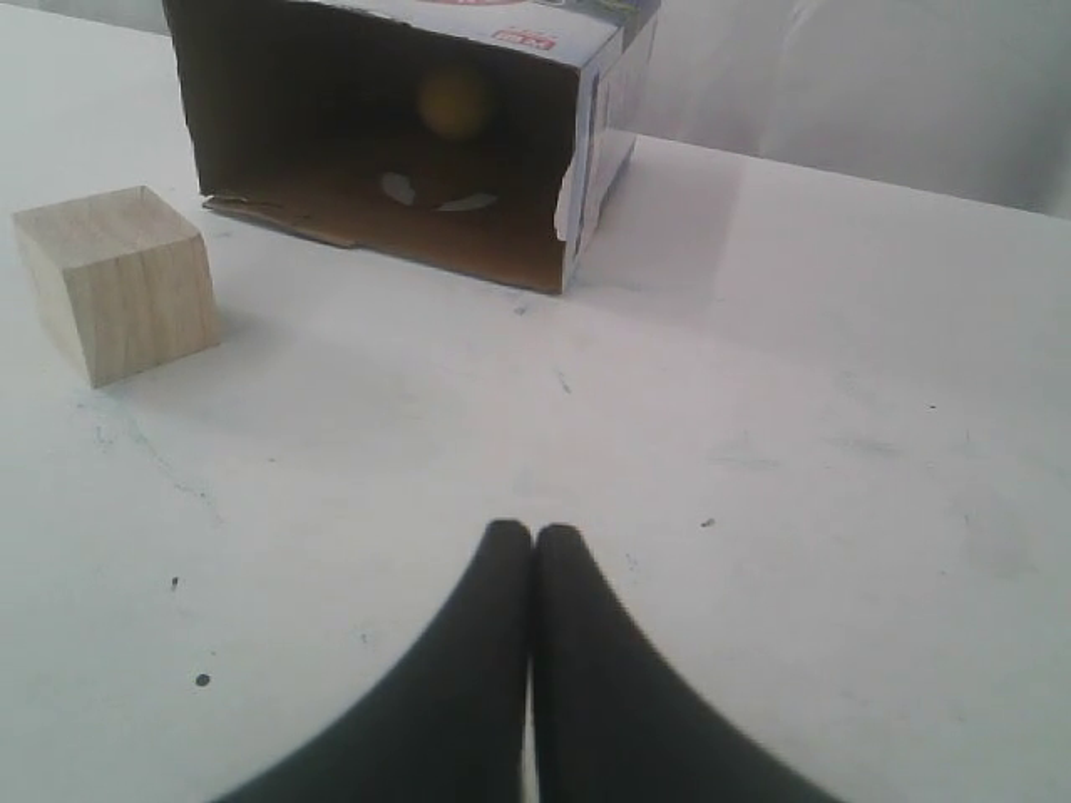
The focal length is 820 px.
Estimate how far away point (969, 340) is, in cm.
49.1
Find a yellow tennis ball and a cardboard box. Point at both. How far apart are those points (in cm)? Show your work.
Yellow tennis ball: at (456, 101), depth ≈ 64.7 cm
Cardboard box: at (313, 146), depth ≈ 60.9 cm
Difference across the image ≈ 11.1 cm
Depth difference = 64.7 − 60.9 = 3.8 cm
Distance = √(difference across the image² + depth difference²) = √(11.1² + 3.8²) = 11.7 cm
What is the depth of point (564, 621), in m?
0.09
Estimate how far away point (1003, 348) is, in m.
0.48
